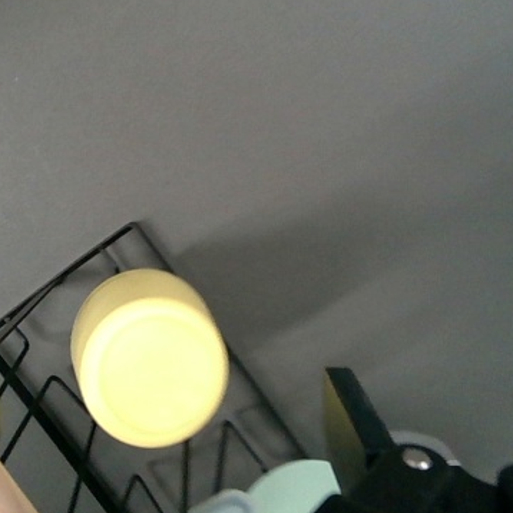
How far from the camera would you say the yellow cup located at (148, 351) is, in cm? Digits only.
21.2
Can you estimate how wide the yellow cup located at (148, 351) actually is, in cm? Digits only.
5.7
